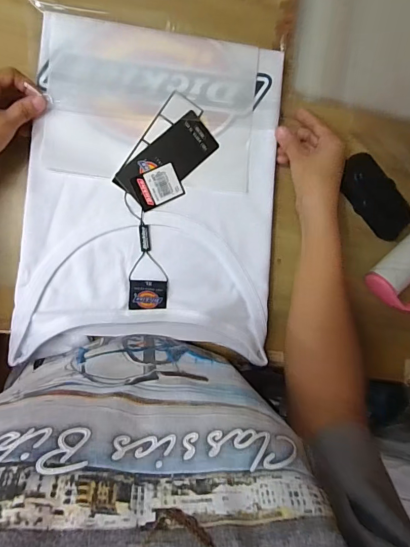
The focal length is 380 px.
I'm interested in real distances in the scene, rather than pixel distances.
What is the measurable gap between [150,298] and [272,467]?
0.701 ft

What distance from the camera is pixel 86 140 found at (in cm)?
38.0

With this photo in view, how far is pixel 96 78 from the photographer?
0.375m

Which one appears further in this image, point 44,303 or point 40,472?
point 44,303

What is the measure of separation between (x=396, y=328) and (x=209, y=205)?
28.3cm

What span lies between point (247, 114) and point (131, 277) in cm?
21.9

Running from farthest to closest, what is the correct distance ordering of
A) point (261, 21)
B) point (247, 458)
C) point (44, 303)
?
1. point (261, 21)
2. point (44, 303)
3. point (247, 458)

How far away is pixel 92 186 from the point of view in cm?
38.5

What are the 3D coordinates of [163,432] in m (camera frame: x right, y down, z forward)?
(-0.027, 0.100, 0.248)

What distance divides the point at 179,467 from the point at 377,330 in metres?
0.340

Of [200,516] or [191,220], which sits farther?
[191,220]

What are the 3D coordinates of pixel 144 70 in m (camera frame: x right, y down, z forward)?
(-0.063, -0.213, 0.385)

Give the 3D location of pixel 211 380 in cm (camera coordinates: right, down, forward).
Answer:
(0.5, 8.3, 30.3)

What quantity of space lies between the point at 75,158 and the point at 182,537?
330mm

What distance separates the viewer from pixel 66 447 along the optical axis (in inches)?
8.62

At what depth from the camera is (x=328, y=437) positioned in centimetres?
31.9

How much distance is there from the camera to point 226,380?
0.307m

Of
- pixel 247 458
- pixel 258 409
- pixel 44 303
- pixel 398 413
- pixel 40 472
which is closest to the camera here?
pixel 40 472

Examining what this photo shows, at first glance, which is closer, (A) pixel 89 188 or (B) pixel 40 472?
(B) pixel 40 472

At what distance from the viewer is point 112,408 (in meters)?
0.255

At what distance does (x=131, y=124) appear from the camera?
38.8 centimetres

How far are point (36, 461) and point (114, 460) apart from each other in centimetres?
4.2

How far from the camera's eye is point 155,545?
0.194m
